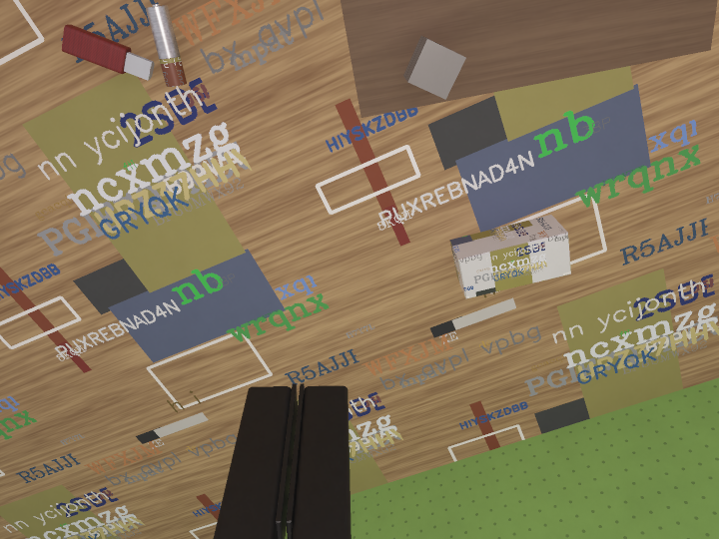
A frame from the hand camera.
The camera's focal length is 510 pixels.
(1) Quick one: depth of the box at pixel (x=511, y=256)? (Unit: centimeters) Use a full sentence.
Solution: The box at pixel (x=511, y=256) appears at a camera distance of 40.3 cm.
(2) Can you tell how far the block at pixel (x=433, y=67) is from the camera? (Unit: centimeters) Use a full sentence.
Solution: The block at pixel (x=433, y=67) lies at roughly 34.1 cm from the camera.
(3) depth from camera for the plug at pixel (x=105, y=52)
(Unit: centimeters) Use a full sentence.
Solution: The distance from the camera to the plug at pixel (x=105, y=52) is 34.7 cm.
(4) Report the depth value at the battery at pixel (x=166, y=45). (Unit: centimeters) Use a full sentence.
Solution: Relative to the camera, the battery at pixel (x=166, y=45) sits at a depth of 34.4 cm.
(5) I need to know: is pixel (x=674, y=129) over 20 cm from the camera?
Solution: Yes.
(6) camera to pixel (x=321, y=59) distance pls
(Unit: centimeters) Use a full sentence.
Solution: Pixel (x=321, y=59) is at a depth of 36.4 cm.
(7) What's the camera depth reading for pixel (x=350, y=76)? (Unit: centimeters) Use a full sentence.
Solution: The camera is separated from pixel (x=350, y=76) by 37.0 cm.
